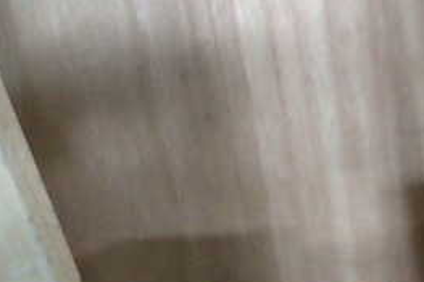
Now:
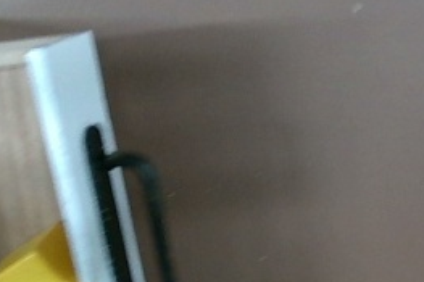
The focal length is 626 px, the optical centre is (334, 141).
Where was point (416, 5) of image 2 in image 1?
out of view
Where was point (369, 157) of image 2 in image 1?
out of view
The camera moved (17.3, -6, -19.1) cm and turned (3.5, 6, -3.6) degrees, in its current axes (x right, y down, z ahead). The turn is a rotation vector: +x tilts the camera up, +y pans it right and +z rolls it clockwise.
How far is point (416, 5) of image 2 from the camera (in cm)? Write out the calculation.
Match in image 1: out of view, so can't triangulate
Depth ≈ 50.9 cm
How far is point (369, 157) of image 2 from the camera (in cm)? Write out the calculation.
Match in image 1: out of view, so can't triangulate
Depth ≈ 54.5 cm
